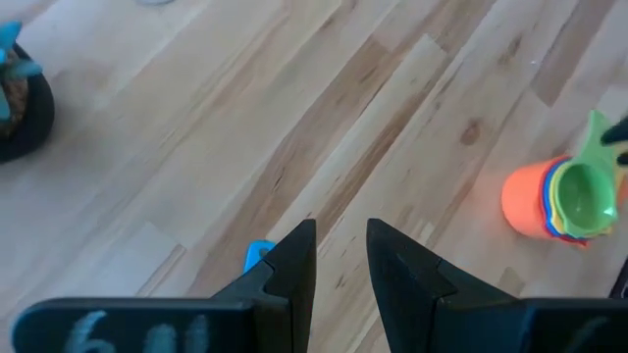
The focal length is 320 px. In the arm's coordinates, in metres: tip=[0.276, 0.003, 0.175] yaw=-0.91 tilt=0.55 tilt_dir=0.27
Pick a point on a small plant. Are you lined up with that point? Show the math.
Small plant: pixel (18, 69)
Where the gripper would land: (281, 230)
Gap right in the image ≈ -0.167 m
Gap up in the image ≈ 0.096 m
Image right, in the arm's axes = (cos(yaw), sin(yaw)) = (cos(-0.91), sin(-0.91)) = (0.614, -0.790)
Image up, in the arm's axes = (-sin(yaw), cos(yaw)) = (0.790, 0.614)
Move = gap right · image right + gap up · image up = -0.167 · (0.614, -0.790) + 0.096 · (0.790, 0.614) = (-0.027, 0.191) m
Target = tip + move = (0.276, 0.003) + (-0.027, 0.191) = (0.249, 0.194) m
Length of the move = √((-0.027)² + 0.191²) = 0.193 m
Lined up (within 0.02 m)? 0.193 ≥ 0.02, so no
